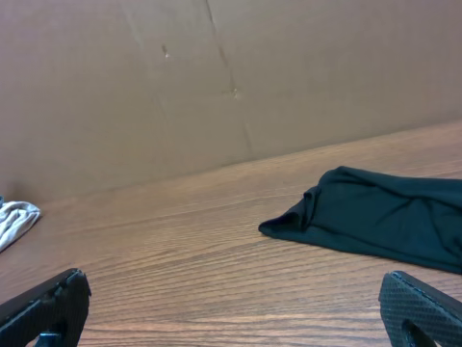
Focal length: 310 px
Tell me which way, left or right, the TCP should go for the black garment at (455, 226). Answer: Right!
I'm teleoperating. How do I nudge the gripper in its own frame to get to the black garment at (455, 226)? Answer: 222 millimetres to the right, 107 millimetres down, 190 millimetres forward
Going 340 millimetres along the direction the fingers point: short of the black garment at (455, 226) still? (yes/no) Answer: No
